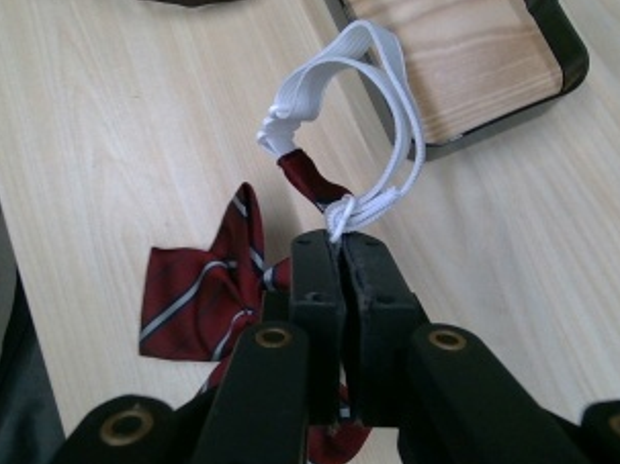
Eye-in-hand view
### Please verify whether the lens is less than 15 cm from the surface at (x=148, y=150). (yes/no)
No.

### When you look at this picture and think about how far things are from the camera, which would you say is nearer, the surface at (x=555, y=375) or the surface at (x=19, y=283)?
surface at (x=555, y=375)

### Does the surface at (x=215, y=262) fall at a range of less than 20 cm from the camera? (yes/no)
No.

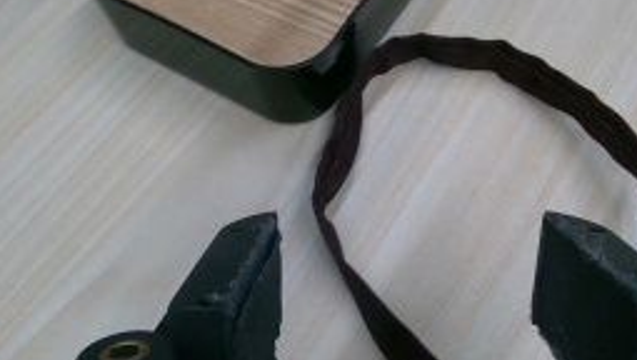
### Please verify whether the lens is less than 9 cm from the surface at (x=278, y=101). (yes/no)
No.

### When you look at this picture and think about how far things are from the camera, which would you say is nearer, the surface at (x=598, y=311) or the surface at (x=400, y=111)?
surface at (x=598, y=311)

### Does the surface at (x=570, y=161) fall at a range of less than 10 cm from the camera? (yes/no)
No.

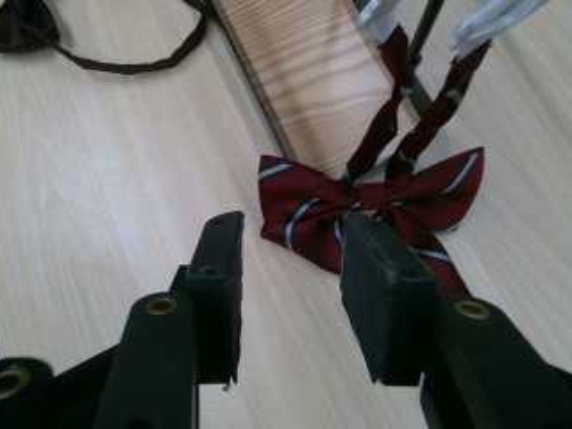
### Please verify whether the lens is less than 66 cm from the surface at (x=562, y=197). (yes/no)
Yes.

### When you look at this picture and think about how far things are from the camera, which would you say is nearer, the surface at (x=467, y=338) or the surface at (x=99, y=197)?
surface at (x=467, y=338)

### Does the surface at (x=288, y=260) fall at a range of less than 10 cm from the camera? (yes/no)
No.

